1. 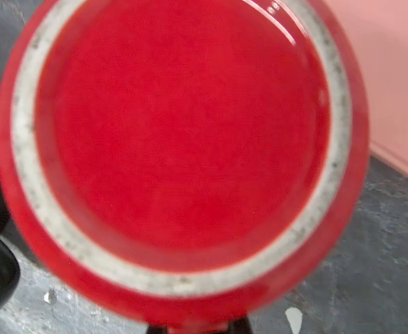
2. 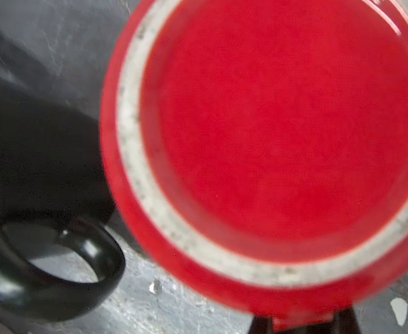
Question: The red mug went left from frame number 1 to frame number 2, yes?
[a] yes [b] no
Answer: b

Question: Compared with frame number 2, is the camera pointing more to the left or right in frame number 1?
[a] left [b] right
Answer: b

